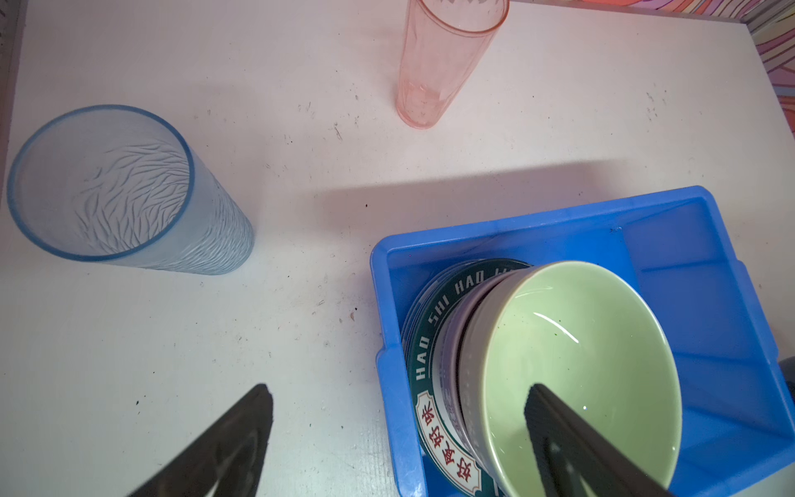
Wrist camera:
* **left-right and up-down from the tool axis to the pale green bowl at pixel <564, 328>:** 14.0 cm to the right, 7.6 cm down
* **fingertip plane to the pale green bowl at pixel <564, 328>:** 11.6 cm
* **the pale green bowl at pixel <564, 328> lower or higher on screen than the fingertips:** higher
